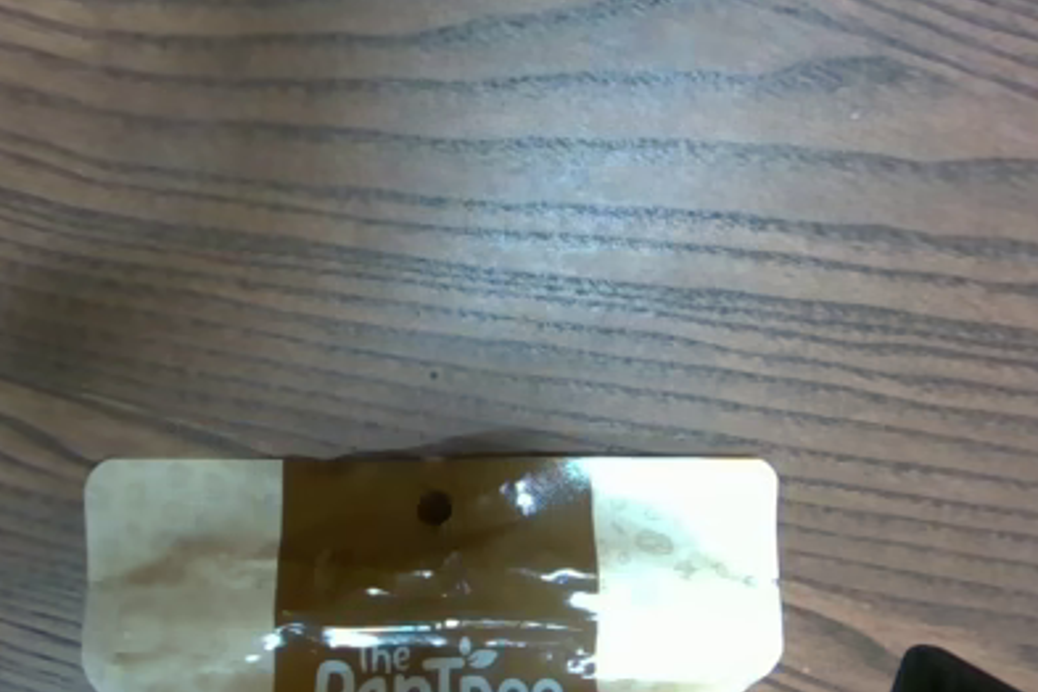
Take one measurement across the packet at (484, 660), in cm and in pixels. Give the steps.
Physical size ~ 16.6 cm
Endpoints: (85, 660), (775, 660)
Size in the image = 775 - 85 = 690 px
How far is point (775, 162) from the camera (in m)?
0.186
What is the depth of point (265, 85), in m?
0.177
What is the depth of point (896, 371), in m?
0.198
